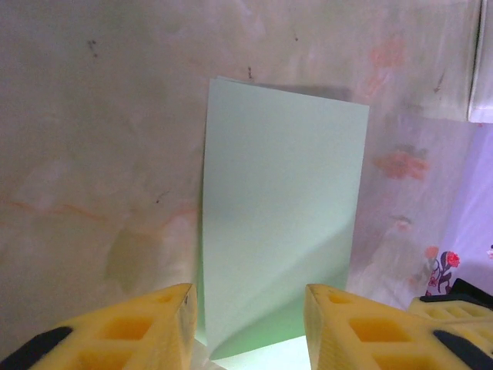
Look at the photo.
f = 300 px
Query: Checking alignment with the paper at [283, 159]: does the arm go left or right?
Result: Right.
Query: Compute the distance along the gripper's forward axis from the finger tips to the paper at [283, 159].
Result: 48 mm.
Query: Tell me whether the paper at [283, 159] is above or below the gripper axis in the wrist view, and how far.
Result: 20 mm up.
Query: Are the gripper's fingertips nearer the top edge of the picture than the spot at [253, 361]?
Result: Yes.
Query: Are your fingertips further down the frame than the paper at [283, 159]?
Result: Yes.
